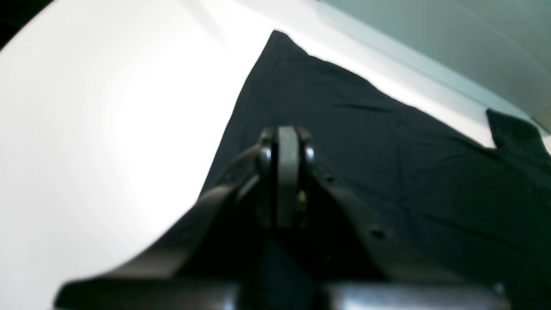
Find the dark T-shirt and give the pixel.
(387, 150)
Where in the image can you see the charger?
not in this picture
